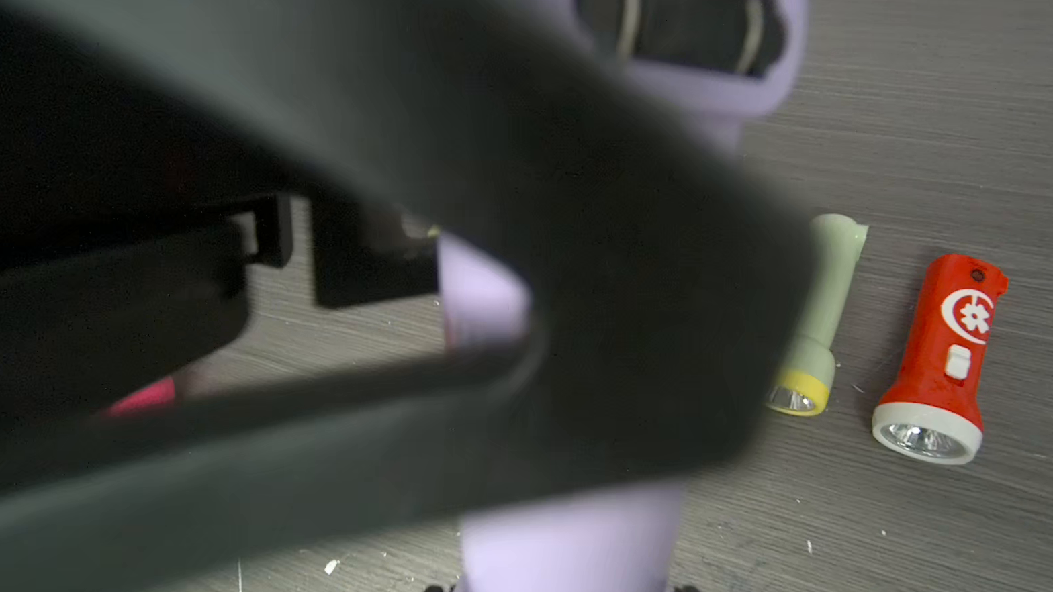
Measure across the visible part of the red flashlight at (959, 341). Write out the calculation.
True size ≈ 11.3 cm
Edge pixels: (916, 458), (989, 264)
Size in the image = √((989 − 916)² + (458 − 264)²) = 207 px
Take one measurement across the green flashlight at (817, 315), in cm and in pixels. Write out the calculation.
True size ≈ 12.2 cm
Edge pixels: (793, 415), (843, 215)
Size in the image = √((843 − 793)² + (415 − 215)²) = 206 px
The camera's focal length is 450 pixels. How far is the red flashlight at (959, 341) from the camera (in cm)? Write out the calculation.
Distance from the camera = focal length × true size / size in the image = 450 × 11.3 / 207 = 24.6 cm
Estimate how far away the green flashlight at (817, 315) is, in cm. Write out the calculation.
Distance from the camera = focal length × true size / size in the image = 450 × 12.2 / 206 = 26.7 cm
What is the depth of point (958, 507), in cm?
25.7
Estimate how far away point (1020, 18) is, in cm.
33.8
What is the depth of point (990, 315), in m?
0.254
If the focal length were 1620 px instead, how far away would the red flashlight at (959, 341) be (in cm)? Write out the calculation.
Distance from the camera = focal length × true size / size in the image = 1620 × 11.3 / 207 = 88.4 cm
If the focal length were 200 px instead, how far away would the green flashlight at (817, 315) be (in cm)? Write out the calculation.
Distance from the camera = focal length × true size / size in the image = 200 × 12.2 / 206 = 11.8 cm
